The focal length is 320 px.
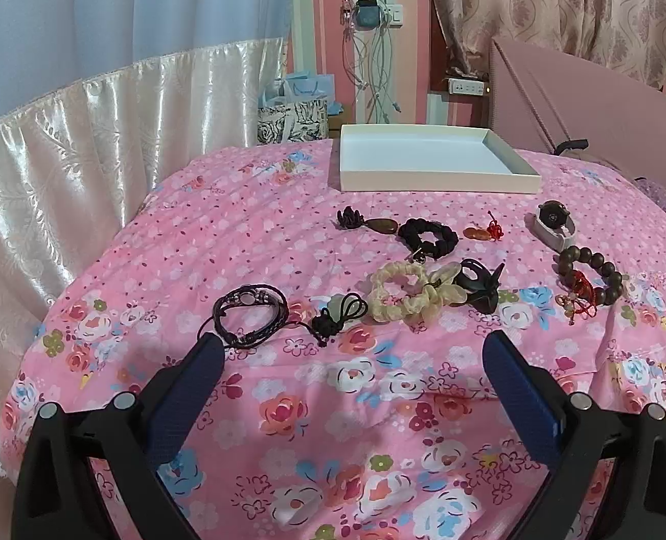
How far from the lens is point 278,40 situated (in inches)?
37.90

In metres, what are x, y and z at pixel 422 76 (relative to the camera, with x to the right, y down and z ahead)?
(0.340, -0.747, 1.021)

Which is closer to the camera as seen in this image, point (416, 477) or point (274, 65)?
point (416, 477)

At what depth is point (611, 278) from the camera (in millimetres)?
265

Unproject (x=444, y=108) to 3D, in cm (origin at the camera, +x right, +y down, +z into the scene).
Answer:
(44.5, -64.7, 109.6)

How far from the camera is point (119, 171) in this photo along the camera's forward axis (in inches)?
15.39

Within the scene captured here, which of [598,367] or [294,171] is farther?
[294,171]

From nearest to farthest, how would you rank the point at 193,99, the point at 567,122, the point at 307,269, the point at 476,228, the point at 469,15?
the point at 307,269 → the point at 476,228 → the point at 193,99 → the point at 469,15 → the point at 567,122

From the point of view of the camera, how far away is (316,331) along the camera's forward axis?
0.27 metres

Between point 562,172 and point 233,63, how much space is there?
74.2 centimetres

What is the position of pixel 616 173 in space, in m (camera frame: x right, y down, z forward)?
(0.696, -0.224, 0.513)

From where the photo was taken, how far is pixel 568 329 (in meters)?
0.23

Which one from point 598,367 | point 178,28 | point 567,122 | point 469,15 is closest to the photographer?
point 598,367

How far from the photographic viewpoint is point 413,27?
2.932 feet

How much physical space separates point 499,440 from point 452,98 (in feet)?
4.11

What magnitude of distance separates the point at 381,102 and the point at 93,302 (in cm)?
118.5

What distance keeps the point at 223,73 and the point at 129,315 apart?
22.65 inches

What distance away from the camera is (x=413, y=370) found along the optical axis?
9.01 inches

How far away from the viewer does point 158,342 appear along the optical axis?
252mm

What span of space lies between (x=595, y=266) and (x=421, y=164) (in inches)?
13.36

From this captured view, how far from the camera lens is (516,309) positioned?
0.27 metres

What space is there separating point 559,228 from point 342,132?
439 mm

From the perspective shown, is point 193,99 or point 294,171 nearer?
point 294,171
